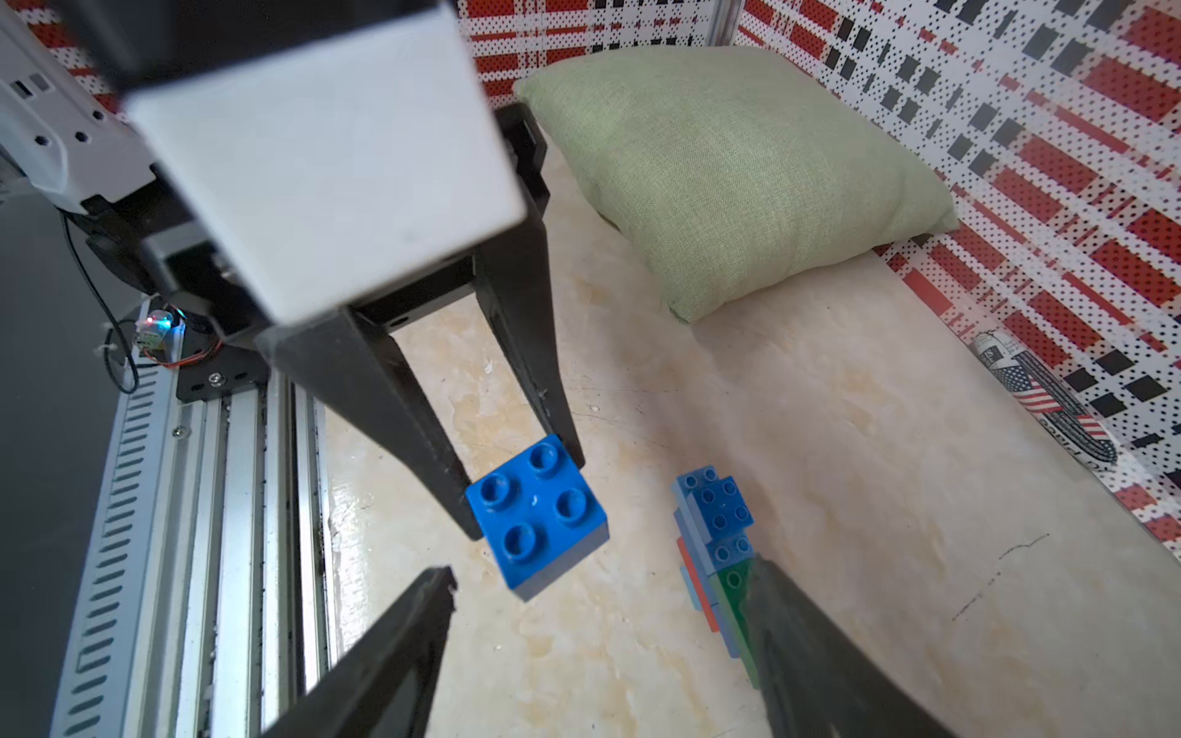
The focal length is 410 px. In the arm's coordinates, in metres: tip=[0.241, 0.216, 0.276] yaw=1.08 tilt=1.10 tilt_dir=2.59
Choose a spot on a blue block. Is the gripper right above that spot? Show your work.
Blue block: at (535, 505)
Spot straight below the gripper: (555, 661)
Offset right in the picture ~ -0.016 m
Offset up in the picture ~ 0.026 m
Picture right, in the arm's axes = (cos(yaw), sin(yaw)) = (cos(1.08), sin(1.08)) = (0.471, 0.882)
Picture up, in the arm's axes = (-sin(yaw), cos(yaw)) = (-0.882, 0.471)
Move = offset right * picture right + offset up * picture up = -0.016 * (0.471, 0.882) + 0.026 * (-0.882, 0.471) = (-0.030, -0.002) m
Goal = tip + move = (0.241, 0.216) + (-0.030, -0.002) = (0.211, 0.214) m
Length of the move = sqrt((-0.030)**2 + (-0.002)**2) = 0.030 m
Lined up (within 0.02 m)? 0.030 >= 0.02, so no
